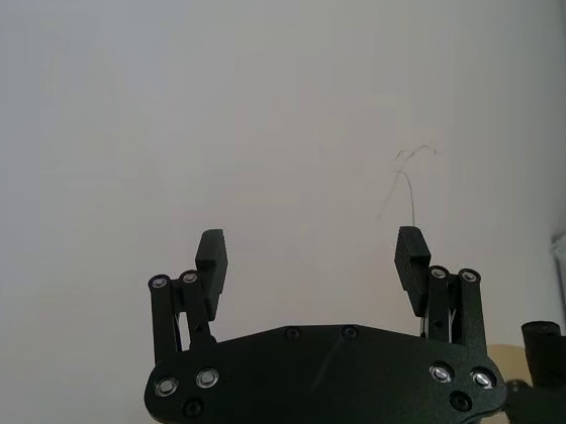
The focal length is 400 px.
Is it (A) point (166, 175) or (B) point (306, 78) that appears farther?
(B) point (306, 78)

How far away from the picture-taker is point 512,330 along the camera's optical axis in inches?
31.85

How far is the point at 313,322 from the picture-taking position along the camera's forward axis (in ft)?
1.720

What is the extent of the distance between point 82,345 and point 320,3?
1.694 feet

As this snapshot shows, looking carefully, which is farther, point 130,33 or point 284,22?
point 284,22

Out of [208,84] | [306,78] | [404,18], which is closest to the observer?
[208,84]

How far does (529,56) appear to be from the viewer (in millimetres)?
902

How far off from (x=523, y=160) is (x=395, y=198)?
0.439m

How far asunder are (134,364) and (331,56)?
0.462 meters

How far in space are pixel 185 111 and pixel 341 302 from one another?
0.323 meters

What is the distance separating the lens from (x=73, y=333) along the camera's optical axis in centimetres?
36.4

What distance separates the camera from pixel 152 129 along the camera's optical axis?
0.416 m

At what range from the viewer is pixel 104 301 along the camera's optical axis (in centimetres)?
38.2

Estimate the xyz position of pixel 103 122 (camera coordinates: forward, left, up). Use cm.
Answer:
(39.0, 17.4, 8.7)

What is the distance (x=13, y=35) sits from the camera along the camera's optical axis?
35.2 centimetres

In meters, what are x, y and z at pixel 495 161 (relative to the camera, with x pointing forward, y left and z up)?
(0.803, -0.441, 0.106)

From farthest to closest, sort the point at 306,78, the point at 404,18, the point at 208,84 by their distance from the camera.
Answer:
the point at 404,18 → the point at 306,78 → the point at 208,84

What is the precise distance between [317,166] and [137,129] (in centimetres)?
23.8

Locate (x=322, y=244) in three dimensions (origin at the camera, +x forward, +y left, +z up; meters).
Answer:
(0.543, -0.055, -0.045)

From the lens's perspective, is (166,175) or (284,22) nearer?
(166,175)

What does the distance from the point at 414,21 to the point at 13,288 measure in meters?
0.688

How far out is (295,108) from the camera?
1.721 feet

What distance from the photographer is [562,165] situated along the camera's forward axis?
0.979 m
